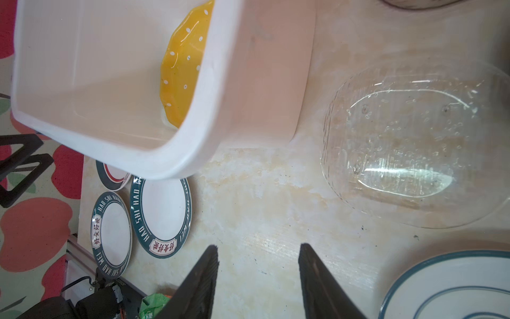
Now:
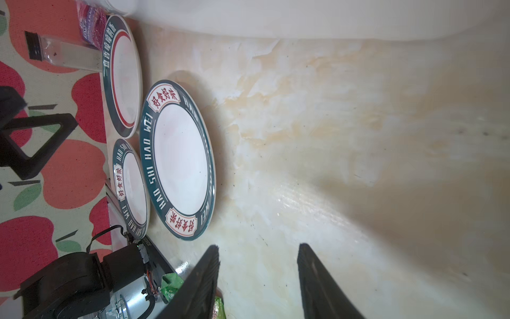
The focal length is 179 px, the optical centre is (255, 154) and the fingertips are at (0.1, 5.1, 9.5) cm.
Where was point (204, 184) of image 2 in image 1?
[183, 214]
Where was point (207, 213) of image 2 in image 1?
[185, 232]
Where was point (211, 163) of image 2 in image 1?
[189, 199]
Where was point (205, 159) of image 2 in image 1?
[184, 197]
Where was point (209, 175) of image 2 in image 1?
[187, 207]
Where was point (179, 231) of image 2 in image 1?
[162, 253]
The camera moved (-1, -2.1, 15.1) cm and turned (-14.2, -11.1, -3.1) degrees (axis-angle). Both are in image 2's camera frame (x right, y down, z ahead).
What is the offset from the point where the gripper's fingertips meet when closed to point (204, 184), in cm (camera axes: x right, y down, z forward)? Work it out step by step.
In image 1: (183, 214)
Lens distortion: small, but non-square pixels can throw off triangulation
Depth ≈ 20.6 cm
Right of the camera ≈ -5.9 cm
Down from the camera ≈ 3.2 cm
Offset = (right, down, depth) − fingertips = (-5.9, 3.2, 20.6) − (0.1, 5.1, 9.5) = (-6.0, -1.9, 11.1) cm
Between the fingers? no
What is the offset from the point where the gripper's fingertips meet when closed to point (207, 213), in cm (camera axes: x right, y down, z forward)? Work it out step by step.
In image 1: (185, 232)
Lens distortion: small, but non-square pixels can throw off triangulation
Depth ≈ 18.5 cm
Right of the camera ≈ -5.0 cm
Down from the camera ≈ 5.7 cm
Offset = (right, down, depth) − fingertips = (-5.0, 5.7, 18.5) − (0.1, 5.1, 9.5) = (-5.1, 0.6, 9.0) cm
Between the fingers? no
